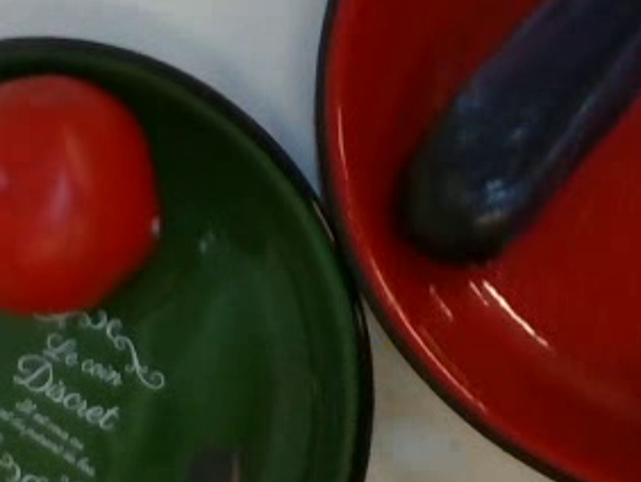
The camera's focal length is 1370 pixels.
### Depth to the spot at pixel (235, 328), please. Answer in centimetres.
~43.9 centimetres.

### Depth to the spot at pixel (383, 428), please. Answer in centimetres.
~42.9 centimetres.

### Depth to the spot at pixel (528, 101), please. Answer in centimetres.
~38.6 centimetres.

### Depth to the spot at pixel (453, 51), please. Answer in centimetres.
~43.0 centimetres.

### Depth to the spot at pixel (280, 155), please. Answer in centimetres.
~41.3 centimetres.

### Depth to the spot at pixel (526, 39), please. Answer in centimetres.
~39.0 centimetres.

